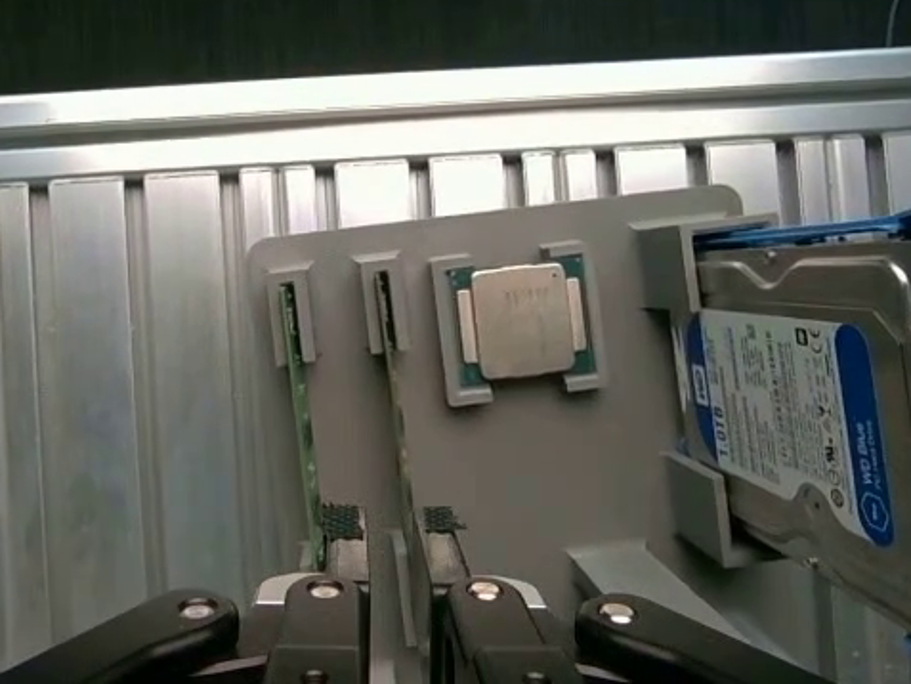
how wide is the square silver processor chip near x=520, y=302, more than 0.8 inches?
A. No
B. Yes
B.
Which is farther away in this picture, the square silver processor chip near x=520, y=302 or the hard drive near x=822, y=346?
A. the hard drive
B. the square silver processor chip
B.
